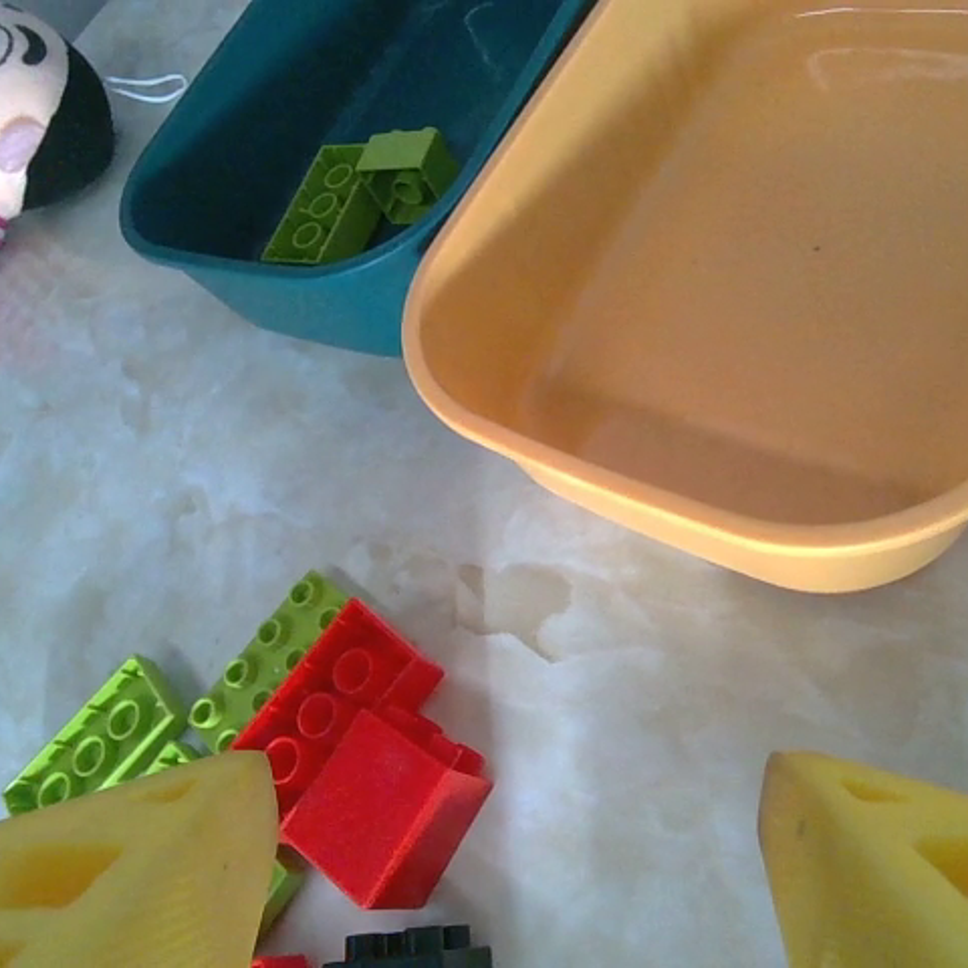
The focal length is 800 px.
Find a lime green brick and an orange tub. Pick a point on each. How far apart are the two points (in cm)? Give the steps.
Lime green brick: at (283, 640), depth ≈ 25.5 cm
Orange tub: at (777, 281), depth ≈ 25.7 cm
Gap across the image ≈ 19.8 cm
Depth gap = 25.7 − 25.5 = 0.2 cm
Total distance = √(gap across the image² + depth gap²) = √(19.8² + 0.2²) = 19.8 cm
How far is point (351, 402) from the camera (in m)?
0.307
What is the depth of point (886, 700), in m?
0.197
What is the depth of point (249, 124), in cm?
34.5
